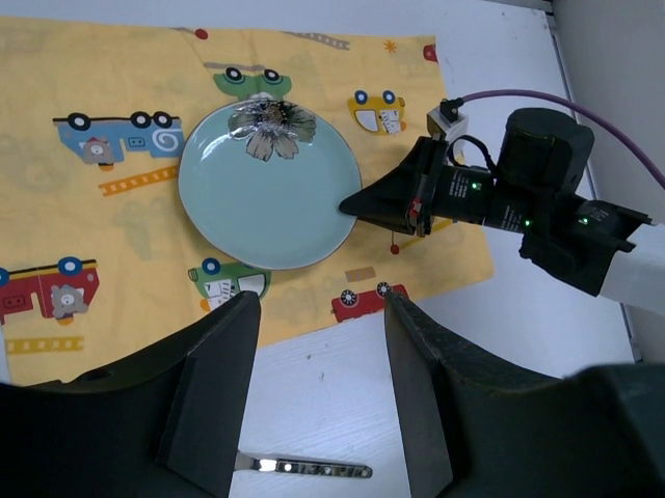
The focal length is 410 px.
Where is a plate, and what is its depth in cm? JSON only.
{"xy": [265, 191], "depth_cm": 45.4}
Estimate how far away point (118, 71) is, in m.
0.415
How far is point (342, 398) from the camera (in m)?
0.460
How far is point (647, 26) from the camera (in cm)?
65.5
